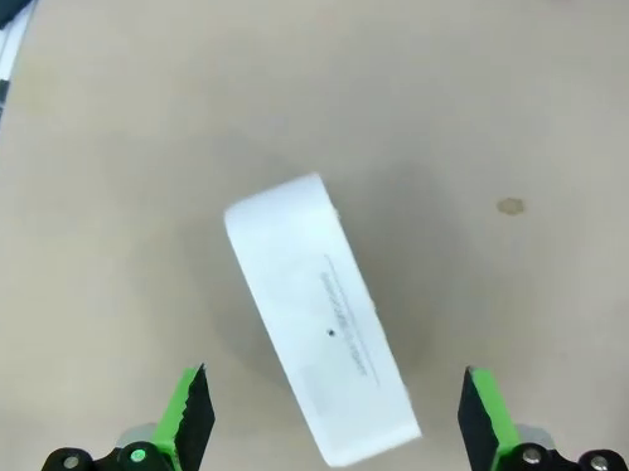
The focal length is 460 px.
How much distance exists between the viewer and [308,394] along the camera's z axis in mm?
195

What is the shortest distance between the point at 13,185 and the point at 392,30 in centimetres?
28.1

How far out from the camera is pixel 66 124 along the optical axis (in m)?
0.277

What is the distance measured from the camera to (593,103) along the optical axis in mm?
243

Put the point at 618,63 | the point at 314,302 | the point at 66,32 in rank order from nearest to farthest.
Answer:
the point at 314,302 < the point at 618,63 < the point at 66,32

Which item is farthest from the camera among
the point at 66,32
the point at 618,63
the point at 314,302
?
the point at 66,32

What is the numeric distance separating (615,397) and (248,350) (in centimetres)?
24.6

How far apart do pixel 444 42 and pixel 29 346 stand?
35.3 centimetres

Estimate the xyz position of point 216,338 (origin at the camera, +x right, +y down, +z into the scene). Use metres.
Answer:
(-0.060, 0.063, 0.272)

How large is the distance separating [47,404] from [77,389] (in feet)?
0.122

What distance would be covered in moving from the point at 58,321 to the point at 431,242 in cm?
25.4

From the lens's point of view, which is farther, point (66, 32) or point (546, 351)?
point (66, 32)

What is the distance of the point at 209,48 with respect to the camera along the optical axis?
264 mm

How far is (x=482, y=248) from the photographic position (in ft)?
0.832

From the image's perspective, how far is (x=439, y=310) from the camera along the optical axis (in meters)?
0.257

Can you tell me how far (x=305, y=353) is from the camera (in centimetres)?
19.4

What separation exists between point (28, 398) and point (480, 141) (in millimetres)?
368

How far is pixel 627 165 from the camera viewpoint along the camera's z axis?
0.242 meters

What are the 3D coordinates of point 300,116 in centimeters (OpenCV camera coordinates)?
(-0.8, -6.9, 26.1)

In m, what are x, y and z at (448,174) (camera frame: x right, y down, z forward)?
(0.076, -0.035, 0.254)

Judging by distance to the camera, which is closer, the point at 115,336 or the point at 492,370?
the point at 492,370

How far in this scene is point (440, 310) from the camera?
0.257 meters

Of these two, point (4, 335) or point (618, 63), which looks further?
point (4, 335)
